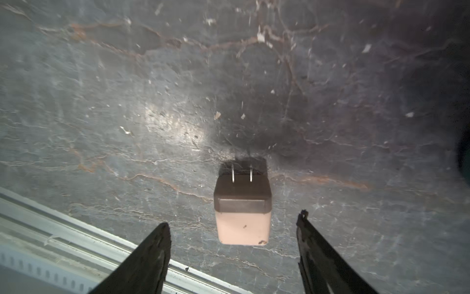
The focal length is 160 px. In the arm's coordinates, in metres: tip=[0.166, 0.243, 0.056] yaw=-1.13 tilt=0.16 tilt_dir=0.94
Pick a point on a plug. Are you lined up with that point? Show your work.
Plug: at (242, 216)
Where the gripper would land: (235, 209)
Gap right in the image: about 0.005 m
Gap up in the image: about -0.006 m
Image right, in the arm's axes = (cos(yaw), sin(yaw)) = (cos(-1.13), sin(-1.13)) = (0.427, -0.904)
Image up, in the arm's axes = (-sin(yaw), cos(yaw)) = (0.904, 0.427)
Move = gap right * image right + gap up * image up = 0.005 * (0.427, -0.904) + (-0.006) * (0.904, 0.427) = (-0.003, -0.007) m
New position = tip + move = (0.166, 0.243) + (-0.003, -0.007) = (0.163, 0.236) m
Length of the move = sqrt((-0.003)^2 + (-0.007)^2) = 0.008 m
Lined up (within 0.02 m)? 0.008 < 0.02, so yes
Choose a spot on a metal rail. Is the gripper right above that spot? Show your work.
Metal rail: at (51, 241)
Where the gripper would land: (235, 209)
Gap right in the image: about -0.209 m
Gap up in the image: about -0.078 m
Image right, in the arm's axes = (cos(yaw), sin(yaw)) = (cos(-1.13), sin(-1.13)) = (0.427, -0.904)
Image up, in the arm's axes = (-sin(yaw), cos(yaw)) = (0.904, 0.427)
Move = gap right * image right + gap up * image up = -0.209 * (0.427, -0.904) + (-0.078) * (0.904, 0.427) = (-0.160, 0.156) m
New position = tip + move = (0.166, 0.243) + (-0.160, 0.156) = (0.006, 0.399) m
Length of the move = sqrt((-0.160)^2 + 0.156^2) = 0.223 m
Lined up (within 0.02 m)? 0.223 >= 0.02, so no
